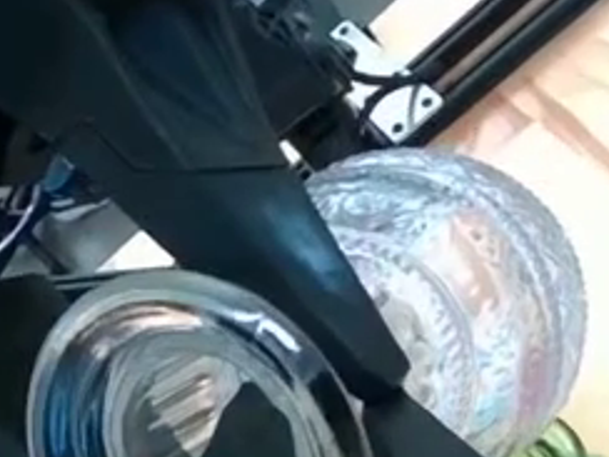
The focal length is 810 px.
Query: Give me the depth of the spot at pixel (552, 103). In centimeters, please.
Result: ~61.5 centimeters
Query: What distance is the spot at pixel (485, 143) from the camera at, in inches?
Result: ~24.8 inches
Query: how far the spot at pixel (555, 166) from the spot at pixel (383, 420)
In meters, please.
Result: ~0.517 meters
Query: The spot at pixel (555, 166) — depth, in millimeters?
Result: ~581 millimeters
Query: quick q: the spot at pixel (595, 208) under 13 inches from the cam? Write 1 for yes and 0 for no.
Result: 0
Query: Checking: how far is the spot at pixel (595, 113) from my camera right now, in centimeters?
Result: ~58.8 centimeters
